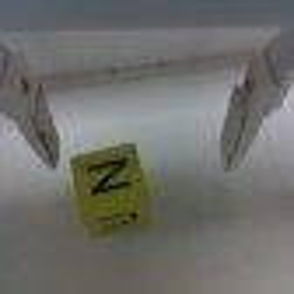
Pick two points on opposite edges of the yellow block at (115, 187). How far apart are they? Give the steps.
Actual size ≈ 3.2 cm
Edge pixels: (79, 197), (144, 181)
Size in the image = √((144 - 79)² + (197 - 181)²) = 67 px
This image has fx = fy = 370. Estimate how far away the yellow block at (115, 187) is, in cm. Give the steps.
Distance from the camera = focal length × actual size / size in the image = 370 × 3.2 / 67 = 17.7 cm
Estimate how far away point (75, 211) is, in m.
0.210
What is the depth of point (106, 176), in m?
0.181
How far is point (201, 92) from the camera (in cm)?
24.6
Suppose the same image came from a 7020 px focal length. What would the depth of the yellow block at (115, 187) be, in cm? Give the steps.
Distance from the camera = focal length × actual size / size in the image = 7020 × 3.2 / 67 = 335.3 cm
